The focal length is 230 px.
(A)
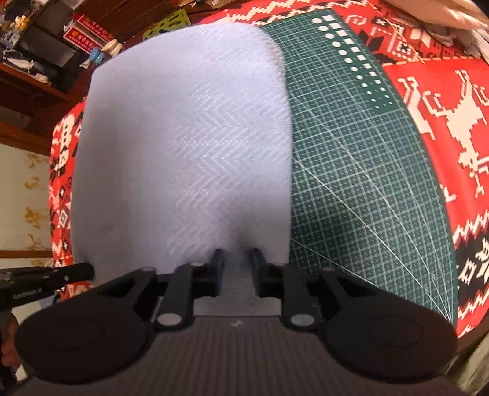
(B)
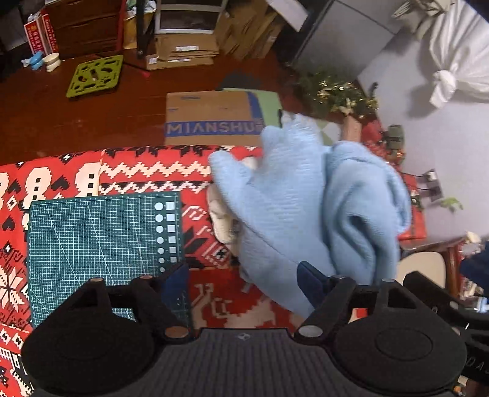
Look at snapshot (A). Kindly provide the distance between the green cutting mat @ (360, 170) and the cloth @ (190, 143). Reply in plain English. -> Looks like 6.5 inches.
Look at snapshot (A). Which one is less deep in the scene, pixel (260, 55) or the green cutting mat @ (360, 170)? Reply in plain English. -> I'd say pixel (260, 55).
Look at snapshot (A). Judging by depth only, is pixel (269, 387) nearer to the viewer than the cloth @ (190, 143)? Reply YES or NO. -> YES
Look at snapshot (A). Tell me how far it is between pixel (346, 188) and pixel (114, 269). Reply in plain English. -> roughly 9.2 inches
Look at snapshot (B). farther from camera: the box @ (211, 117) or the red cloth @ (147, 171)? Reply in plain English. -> The box, by depth.
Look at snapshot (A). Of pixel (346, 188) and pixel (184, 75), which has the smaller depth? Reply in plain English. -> That's pixel (184, 75).
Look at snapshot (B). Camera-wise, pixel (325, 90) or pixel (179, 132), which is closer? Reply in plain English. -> Pixel (179, 132) is closest.
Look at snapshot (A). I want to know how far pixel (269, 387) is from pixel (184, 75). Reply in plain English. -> Close to 7.6 inches.
